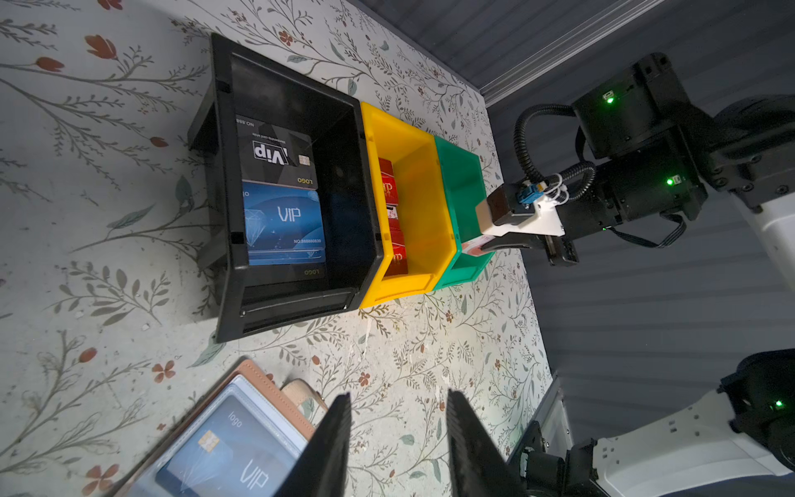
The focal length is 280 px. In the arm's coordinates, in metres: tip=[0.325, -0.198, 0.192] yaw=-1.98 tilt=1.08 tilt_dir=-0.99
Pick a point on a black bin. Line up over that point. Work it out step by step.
Black bin: at (261, 304)
Spot straight below the gripper: (233, 383)
Error right in the image ≈ -0.003 m
Error up in the image ≈ 0.049 m
Image right, in the arm's axes = (cos(yaw), sin(yaw)) = (cos(-1.98), sin(-1.98)) = (-0.398, -0.917)
Image up, in the arm's axes = (-sin(yaw), cos(yaw)) = (0.917, -0.398)
Move = error right × image right + error up × image up = -0.003 × (-0.398, -0.917) + 0.049 × (0.917, -0.398) = (0.046, -0.017) m
New position = tip + move = (0.325, -0.198) + (0.046, -0.017) = (0.371, -0.215) m
Length of the move = √(0.046² + (-0.017)²) = 0.049 m
Lined up already (within 0.02 m)? 0.049 ≥ 0.02, so no
